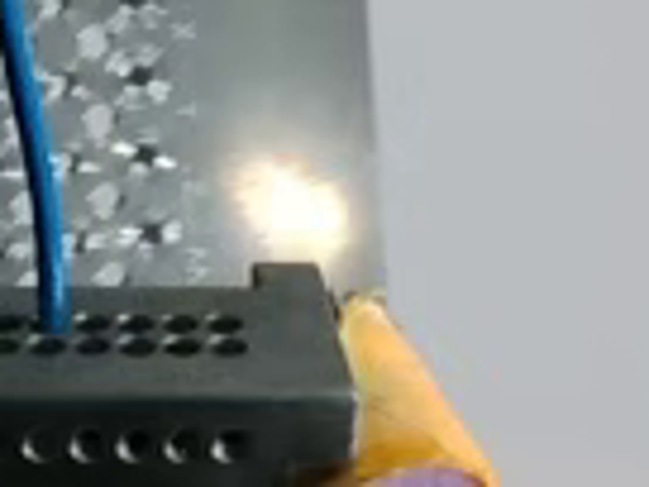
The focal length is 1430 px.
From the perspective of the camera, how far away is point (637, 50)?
410 mm

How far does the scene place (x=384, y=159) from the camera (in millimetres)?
390

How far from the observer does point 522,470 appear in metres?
0.413

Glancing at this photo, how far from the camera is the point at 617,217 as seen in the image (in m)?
0.414

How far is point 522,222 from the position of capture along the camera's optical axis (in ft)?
1.329

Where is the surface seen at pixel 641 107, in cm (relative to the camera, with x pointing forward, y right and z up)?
(41.2, 8.5, 3.8)

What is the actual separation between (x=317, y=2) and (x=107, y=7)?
0.055 metres

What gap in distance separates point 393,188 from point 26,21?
0.358ft

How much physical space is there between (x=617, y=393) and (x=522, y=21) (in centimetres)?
10.6

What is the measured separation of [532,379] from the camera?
411 millimetres

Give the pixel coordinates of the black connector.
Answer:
(88, 370)

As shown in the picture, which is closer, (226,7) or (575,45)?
(226,7)

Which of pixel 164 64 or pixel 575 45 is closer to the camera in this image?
pixel 164 64

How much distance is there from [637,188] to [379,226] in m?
0.079

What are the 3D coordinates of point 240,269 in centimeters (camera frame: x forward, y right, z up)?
(37.0, -2.1, -0.7)

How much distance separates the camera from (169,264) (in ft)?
1.193

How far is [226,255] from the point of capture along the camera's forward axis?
36.8cm
